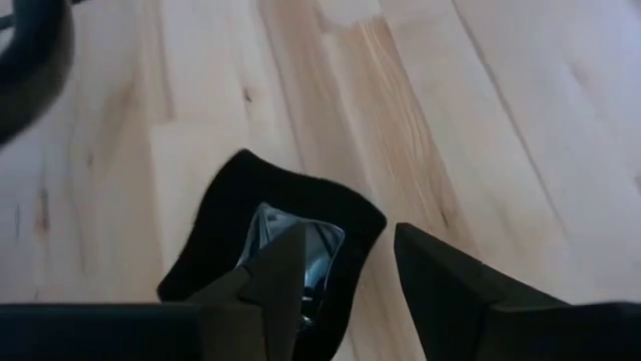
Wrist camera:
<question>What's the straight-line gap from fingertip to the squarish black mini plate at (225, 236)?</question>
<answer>9.0 cm</answer>
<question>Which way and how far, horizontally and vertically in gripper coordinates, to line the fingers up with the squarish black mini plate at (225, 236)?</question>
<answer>6.2 cm to the left; 3.0 cm down</answer>
